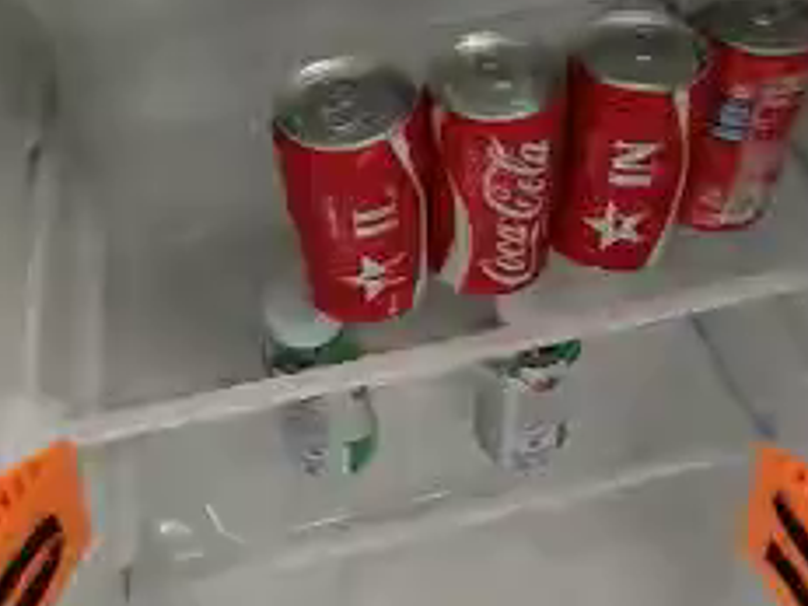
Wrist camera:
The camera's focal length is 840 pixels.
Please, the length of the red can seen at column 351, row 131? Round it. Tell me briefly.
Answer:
Looks like 11 centimetres.
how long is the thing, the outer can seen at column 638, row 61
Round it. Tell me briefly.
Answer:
Roughly 11 centimetres.
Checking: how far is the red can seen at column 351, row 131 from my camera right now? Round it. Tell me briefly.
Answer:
Estimated at 30 centimetres.
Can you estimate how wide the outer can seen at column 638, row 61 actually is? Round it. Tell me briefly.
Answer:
About 5 centimetres across.
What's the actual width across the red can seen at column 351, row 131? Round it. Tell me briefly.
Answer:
Somewhere near 5 centimetres.
